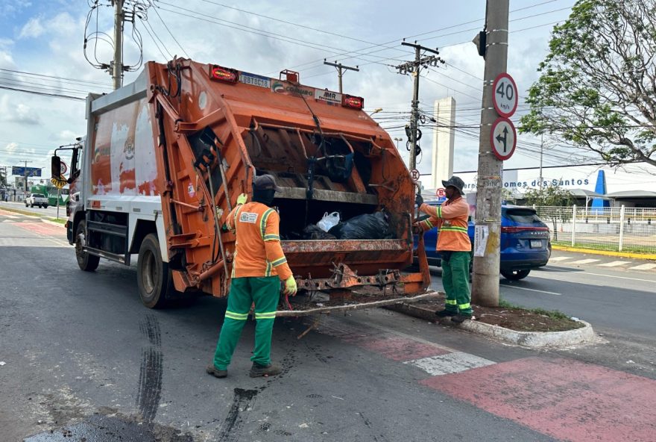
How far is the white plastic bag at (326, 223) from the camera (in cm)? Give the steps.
Opposite edges: (337, 211), (322, 230)
Real size ~ 27.9 cm
Apparent size = sqrt((337 - 322)**2 + (230 - 211)**2) = 24 px
Focal length ~ 520 px
Distance = focal length * real size / apparent size = 520 * 27.9 / 24 = 604.5 cm
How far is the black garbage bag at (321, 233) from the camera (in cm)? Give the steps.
Opposite edges: (303, 236), (335, 236)
Real size ~ 36.0 cm
Apparent size = 335 - 303 = 32 px
Distance = focal length * real size / apparent size = 520 * 36.0 / 32 = 585.0 cm
